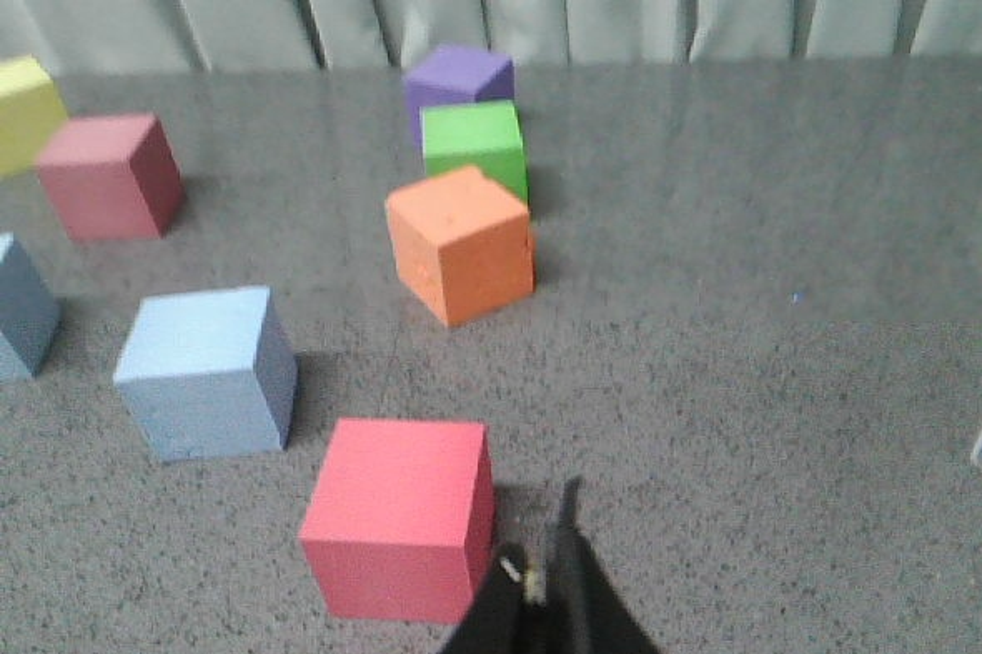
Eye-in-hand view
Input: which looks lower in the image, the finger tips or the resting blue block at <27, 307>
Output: the finger tips
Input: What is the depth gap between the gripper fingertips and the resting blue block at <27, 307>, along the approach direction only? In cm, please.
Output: 34.0 cm
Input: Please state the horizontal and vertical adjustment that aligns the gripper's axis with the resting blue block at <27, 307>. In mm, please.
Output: 280 mm to the left; 51 mm down
